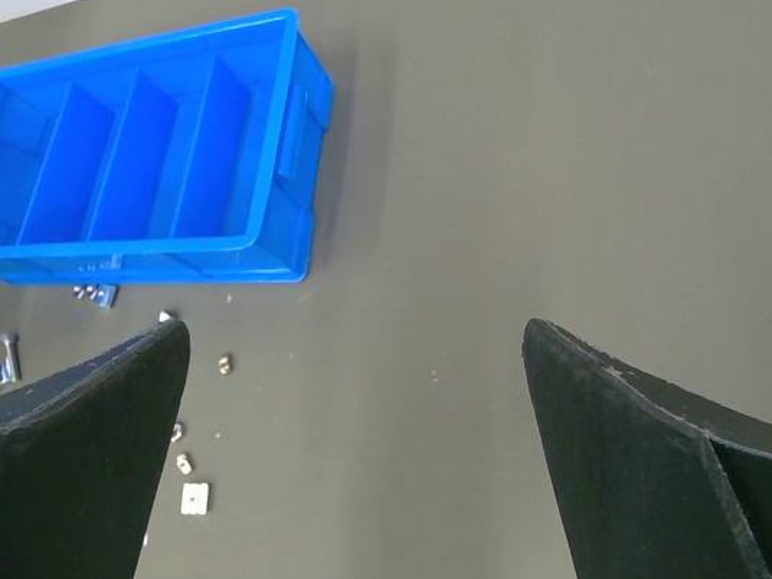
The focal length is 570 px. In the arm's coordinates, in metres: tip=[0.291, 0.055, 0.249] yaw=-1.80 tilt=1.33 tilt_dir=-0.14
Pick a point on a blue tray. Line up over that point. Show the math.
Blue tray: pixel (295, 179)
Spot straight below the gripper: (491, 440)
Offset right in the picture ≈ -0.121 m
Offset up in the picture ≈ 0.188 m
Picture right, in the arm's axes = (cos(yaw), sin(yaw)) = (cos(-1.80), sin(-1.80)) = (-0.227, -0.974)
Picture up, in the arm's axes = (-sin(yaw), cos(yaw)) = (0.974, -0.227)
Move = offset right * picture right + offset up * picture up = -0.121 * (-0.227, -0.974) + 0.188 * (0.974, -0.227) = (0.211, 0.075) m
New position = tip + move = (0.291, 0.055) + (0.211, 0.075) = (0.502, 0.130) m
Length of the move = sqrt(0.211^2 + 0.075^2) = 0.224 m
Lined up already (within 0.02 m)? 0.224 >= 0.02, so no
